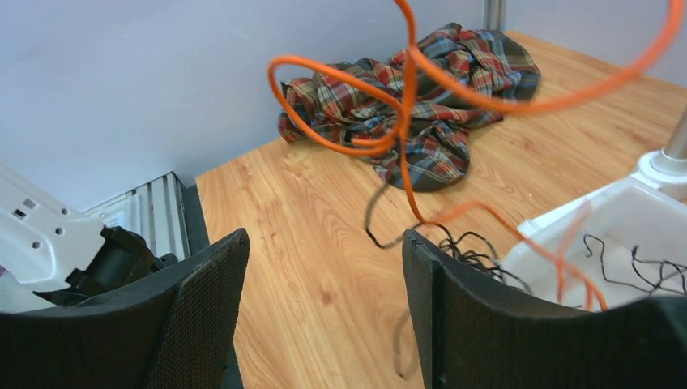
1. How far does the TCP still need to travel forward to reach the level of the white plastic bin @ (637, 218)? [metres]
0.110
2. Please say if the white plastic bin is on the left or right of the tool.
right
